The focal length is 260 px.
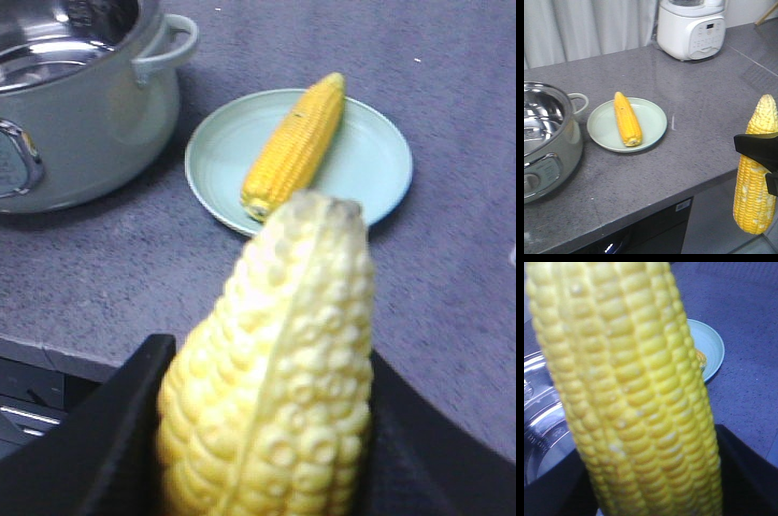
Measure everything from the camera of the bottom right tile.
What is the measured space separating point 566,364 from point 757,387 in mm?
451

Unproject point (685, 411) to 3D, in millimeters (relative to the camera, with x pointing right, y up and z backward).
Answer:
(11, -7, -81)

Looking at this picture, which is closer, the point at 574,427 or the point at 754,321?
the point at 574,427

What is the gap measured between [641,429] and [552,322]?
3.9cm

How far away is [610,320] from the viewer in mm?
68

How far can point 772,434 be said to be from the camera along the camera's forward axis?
1.365 ft

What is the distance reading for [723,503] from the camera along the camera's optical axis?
99mm

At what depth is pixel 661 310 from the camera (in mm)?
73

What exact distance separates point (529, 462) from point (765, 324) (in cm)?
51.4

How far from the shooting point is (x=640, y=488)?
8.4cm

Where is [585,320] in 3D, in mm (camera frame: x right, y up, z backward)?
(-17, 18, -68)

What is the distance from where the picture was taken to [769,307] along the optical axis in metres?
0.603

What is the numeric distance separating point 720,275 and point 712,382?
1.141 feet

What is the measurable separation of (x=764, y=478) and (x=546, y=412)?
375 millimetres

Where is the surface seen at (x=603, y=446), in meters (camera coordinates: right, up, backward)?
(-0.014, -0.017, -0.081)

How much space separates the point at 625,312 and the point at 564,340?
1.9 cm

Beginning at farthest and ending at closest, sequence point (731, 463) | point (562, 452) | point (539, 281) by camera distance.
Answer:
point (562, 452)
point (731, 463)
point (539, 281)

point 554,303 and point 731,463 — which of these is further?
point 731,463

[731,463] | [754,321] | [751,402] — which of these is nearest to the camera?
[731,463]

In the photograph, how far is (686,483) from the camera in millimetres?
87

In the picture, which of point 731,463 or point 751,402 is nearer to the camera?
point 731,463

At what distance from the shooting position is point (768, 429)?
422 mm

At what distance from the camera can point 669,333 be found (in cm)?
7.5
